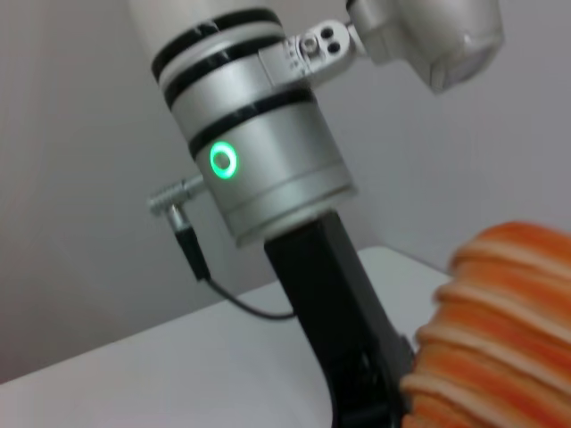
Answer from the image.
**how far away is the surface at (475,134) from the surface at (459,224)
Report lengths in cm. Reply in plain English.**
Measured in 3D, the distance from the surface at (459,224) to the surface at (475,134) is 12.1 cm.

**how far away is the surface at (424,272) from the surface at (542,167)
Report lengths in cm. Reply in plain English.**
Measured in 3D, the distance from the surface at (542,167) to the surface at (424,272) is 24.6 cm.

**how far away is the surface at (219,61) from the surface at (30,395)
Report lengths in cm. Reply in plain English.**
Measured in 3D, the distance from the surface at (30,395) to the surface at (219,61) is 51.9 cm.

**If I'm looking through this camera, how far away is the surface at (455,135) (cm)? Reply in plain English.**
The surface at (455,135) has a depth from the camera of 58.7 cm.

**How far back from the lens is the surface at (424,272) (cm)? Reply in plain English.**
Along the camera's viewing axis, the surface at (424,272) is 70.7 cm out.

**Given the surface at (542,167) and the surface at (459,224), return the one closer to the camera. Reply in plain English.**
When the surface at (542,167) and the surface at (459,224) are compared by distance to the camera, the closer is the surface at (542,167).

